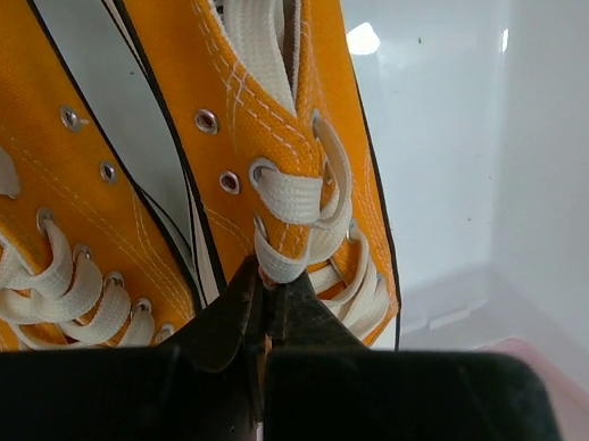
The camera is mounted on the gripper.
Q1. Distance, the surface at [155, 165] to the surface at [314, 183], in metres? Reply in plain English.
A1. Taking depth into account, the surface at [155, 165] and the surface at [314, 183] are 0.087 metres apart.

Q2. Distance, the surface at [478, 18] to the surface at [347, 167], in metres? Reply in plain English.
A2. Taking depth into account, the surface at [478, 18] and the surface at [347, 167] are 0.115 metres apart.

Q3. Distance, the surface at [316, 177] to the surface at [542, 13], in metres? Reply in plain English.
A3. Taking depth into account, the surface at [316, 177] and the surface at [542, 13] are 0.140 metres apart.

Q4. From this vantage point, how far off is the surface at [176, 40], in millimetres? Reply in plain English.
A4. The estimated depth of the surface at [176, 40] from the camera is 101 millimetres.

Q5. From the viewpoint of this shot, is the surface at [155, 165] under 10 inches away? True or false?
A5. true

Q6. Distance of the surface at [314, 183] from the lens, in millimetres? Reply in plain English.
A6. From the viewpoint of this photo, the surface at [314, 183] is 109 millimetres away.

